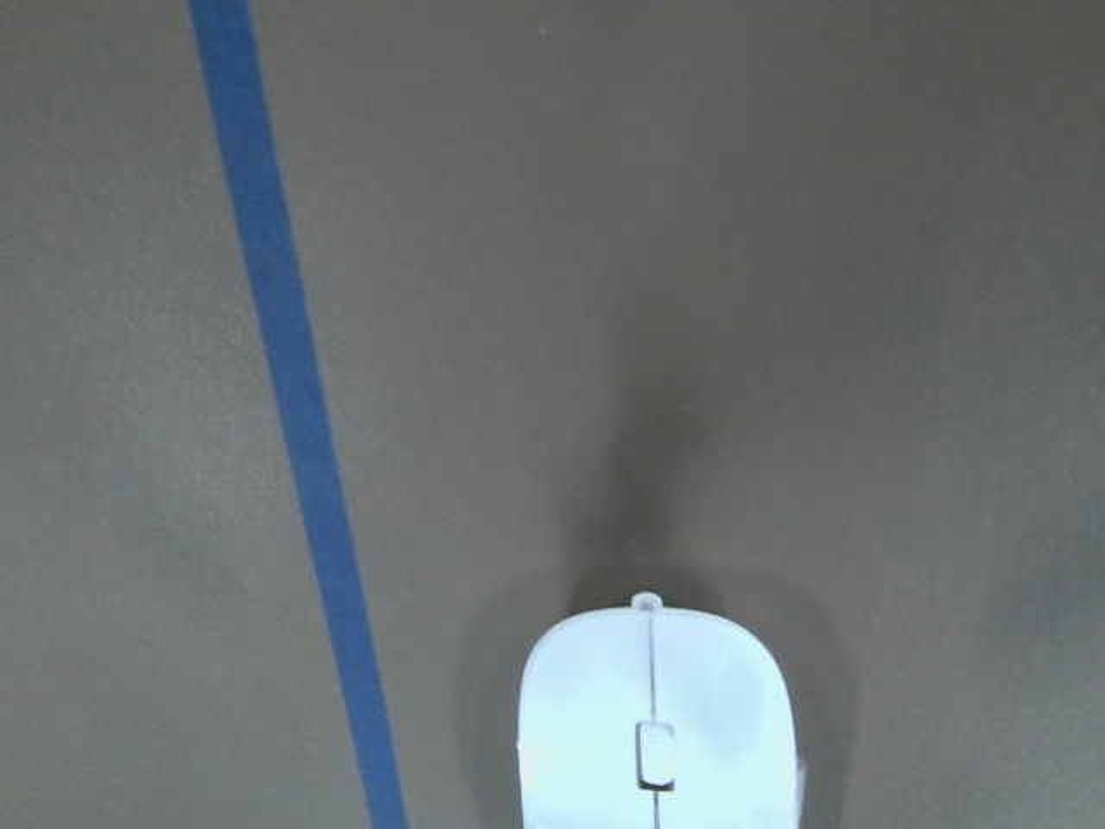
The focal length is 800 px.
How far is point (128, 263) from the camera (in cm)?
15.7
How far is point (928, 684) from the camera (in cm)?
18.0
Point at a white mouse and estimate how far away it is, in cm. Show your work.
Location: (658, 724)
Edges: (520, 710), (789, 710)
Apparent span = 789 - 520 = 269 px
True span ≈ 5.4 cm
Distance from the camera = focal length · true span / apparent span = 800 · 5.4 / 269 = 16.1 cm
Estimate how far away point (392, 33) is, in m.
0.132
